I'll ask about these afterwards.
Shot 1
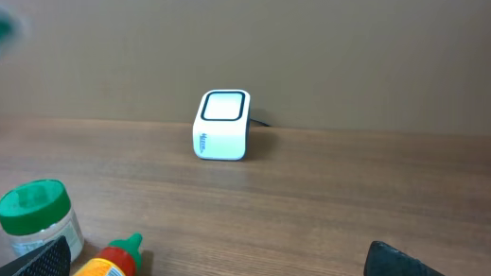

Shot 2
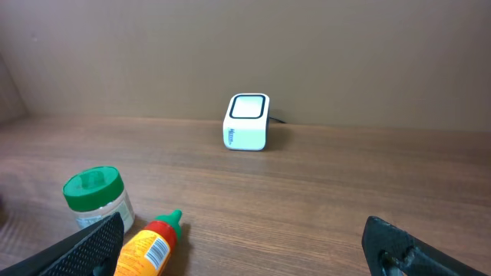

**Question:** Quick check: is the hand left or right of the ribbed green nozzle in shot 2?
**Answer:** right

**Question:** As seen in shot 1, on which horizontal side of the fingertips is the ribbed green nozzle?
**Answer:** left

